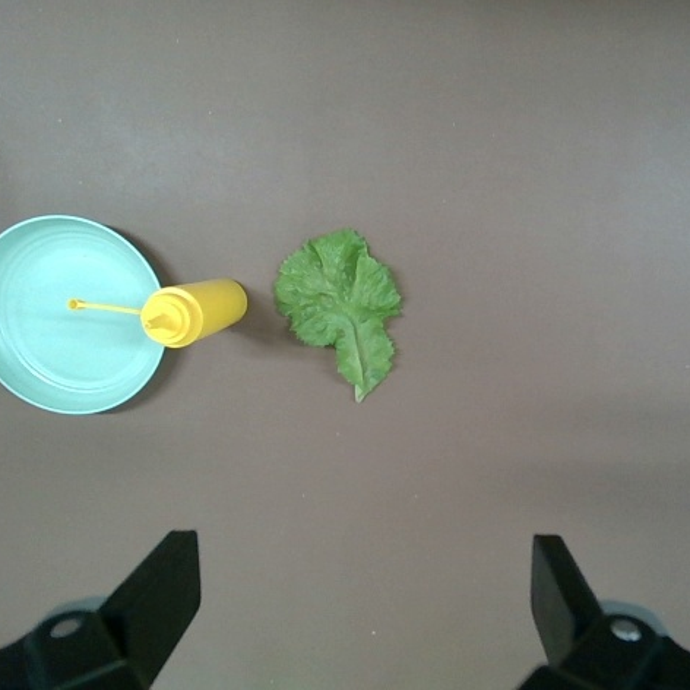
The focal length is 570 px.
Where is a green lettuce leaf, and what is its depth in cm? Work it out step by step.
Pixel: (338, 296)
Edge pixels: (296, 252), (392, 354)
Size in the image = sqrt((392 - 296)**2 + (354 - 252)**2) = 140 px
True size ~ 14.0 cm
Distance from the camera = focal length * true size / size in the image = 570 * 14.0 / 140 = 57.0 cm
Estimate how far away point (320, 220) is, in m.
0.562
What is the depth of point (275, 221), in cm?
56.3
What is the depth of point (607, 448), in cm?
59.5
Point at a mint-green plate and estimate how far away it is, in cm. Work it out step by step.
Pixel: (72, 361)
Edge pixels: (57, 215), (70, 413)
Size in the image = sqrt((70 - 57)**2 + (413 - 215)**2) = 198 px
True size ~ 19.9 cm
Distance from the camera = focal length * true size / size in the image = 570 * 19.9 / 198 = 57.3 cm
